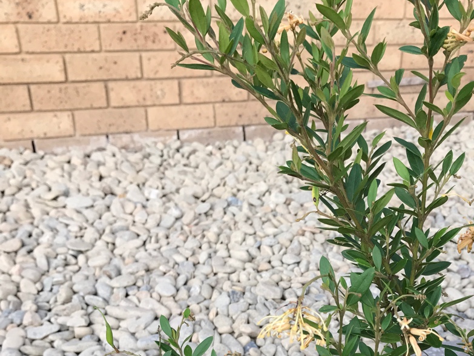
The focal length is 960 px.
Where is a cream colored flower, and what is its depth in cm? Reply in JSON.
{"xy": [296, 325], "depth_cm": 65.9}
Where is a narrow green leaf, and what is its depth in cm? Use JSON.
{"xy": [197, 14], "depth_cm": 61.7}
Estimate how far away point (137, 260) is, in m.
1.55
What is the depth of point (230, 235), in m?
1.65
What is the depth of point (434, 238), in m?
0.72
